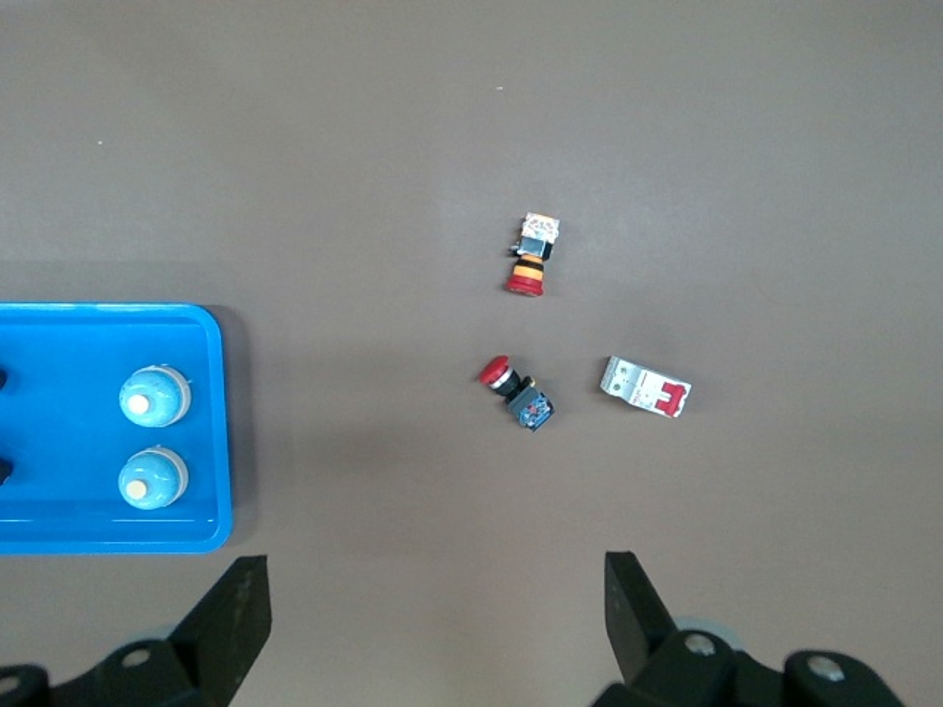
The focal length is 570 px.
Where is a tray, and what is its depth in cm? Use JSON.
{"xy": [67, 354], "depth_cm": 59.6}
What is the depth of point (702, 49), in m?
0.560
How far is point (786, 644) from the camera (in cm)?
64.5
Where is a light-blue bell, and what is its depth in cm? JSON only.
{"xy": [155, 394], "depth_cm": 56.5}
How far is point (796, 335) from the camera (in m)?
0.598
